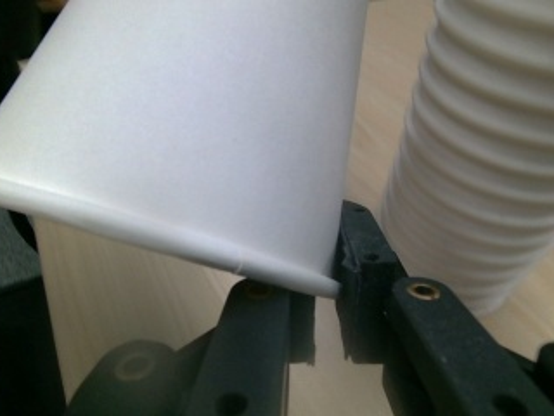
1. How far is the surface at <490, 250> from me, looking through this camera in inches?
The depth is 6.5 in.
2. Could you check if the surface at <300, 328> is closer to the camera than 2.3 in? Reply YES or NO.
NO
3. Camera-to-surface at <497, 170> range in inches?
I'd say 5.5 in.
4. Looking at this photo, what's the depth of the surface at <203, 51> in inches?
The depth is 2.8 in.
